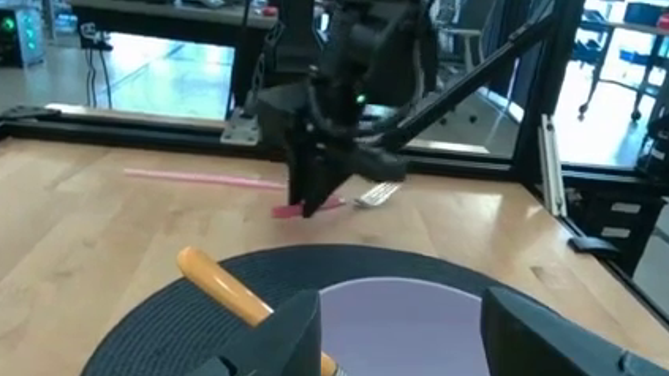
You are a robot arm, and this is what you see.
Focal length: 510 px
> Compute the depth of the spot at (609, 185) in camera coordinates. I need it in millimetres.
761 mm
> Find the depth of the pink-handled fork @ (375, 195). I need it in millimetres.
642 mm
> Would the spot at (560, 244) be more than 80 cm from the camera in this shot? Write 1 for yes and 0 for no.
0
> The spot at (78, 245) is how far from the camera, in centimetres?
46.3 cm
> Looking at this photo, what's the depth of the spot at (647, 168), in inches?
31.5 in
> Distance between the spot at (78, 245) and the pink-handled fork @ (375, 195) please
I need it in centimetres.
33.6 cm
